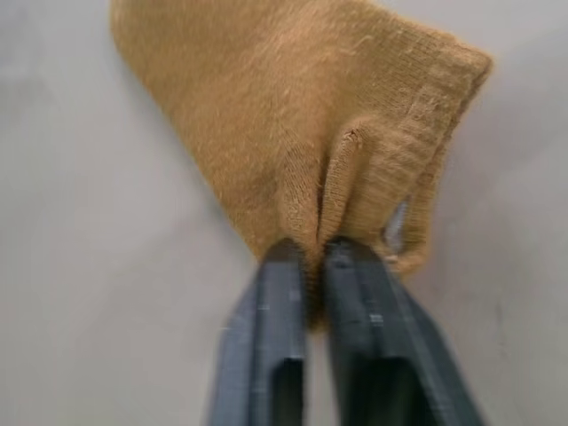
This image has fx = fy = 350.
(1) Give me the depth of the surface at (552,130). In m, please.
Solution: About 0.097 m.
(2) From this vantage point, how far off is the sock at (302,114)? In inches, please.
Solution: About 3.9 in.
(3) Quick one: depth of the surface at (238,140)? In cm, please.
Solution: About 11.0 cm.
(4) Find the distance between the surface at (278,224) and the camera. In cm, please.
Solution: About 9.8 cm.
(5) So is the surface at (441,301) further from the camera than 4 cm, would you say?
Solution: Yes.
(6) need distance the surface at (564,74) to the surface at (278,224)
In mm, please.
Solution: About 93 mm.
